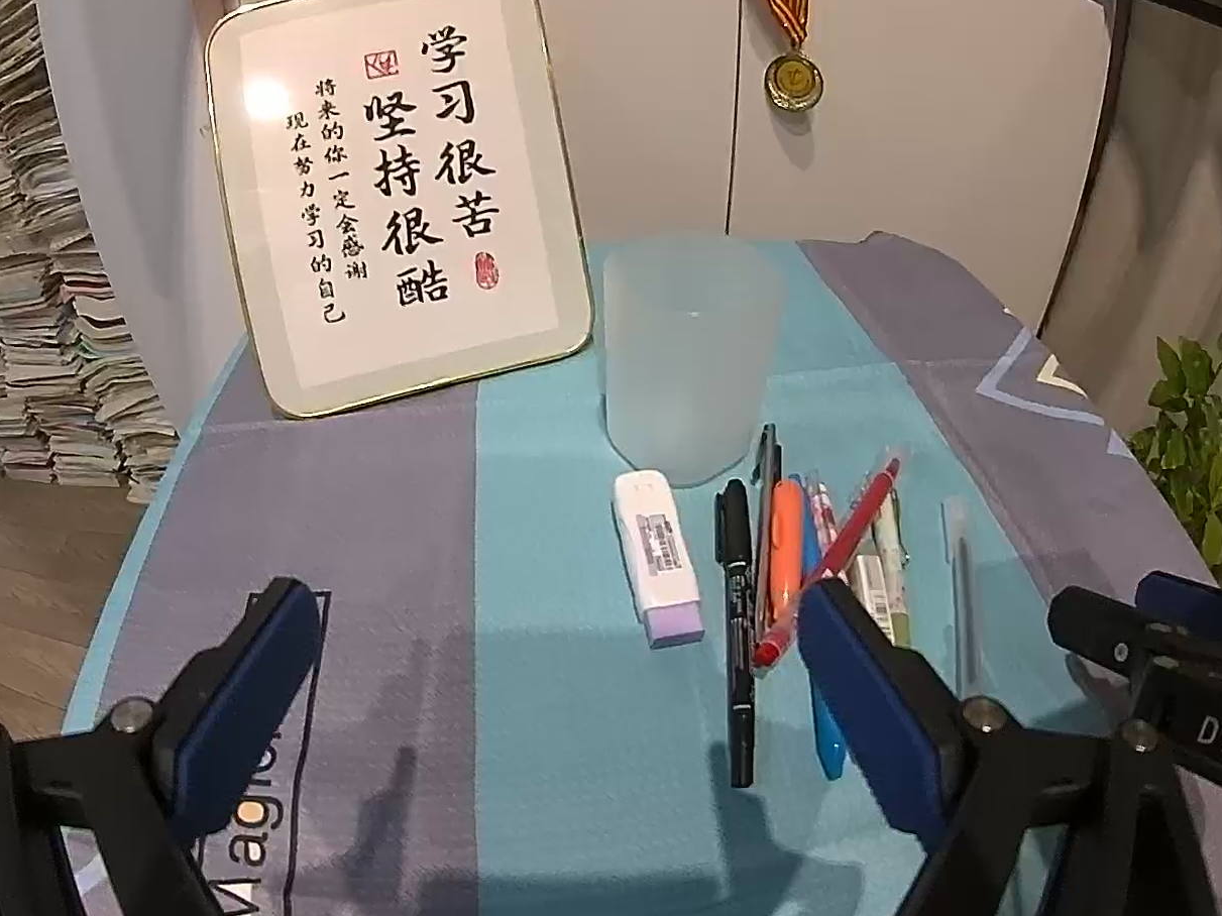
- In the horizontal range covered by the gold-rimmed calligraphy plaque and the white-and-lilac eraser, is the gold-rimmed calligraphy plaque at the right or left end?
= left
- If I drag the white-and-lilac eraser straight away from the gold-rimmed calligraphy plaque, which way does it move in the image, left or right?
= right
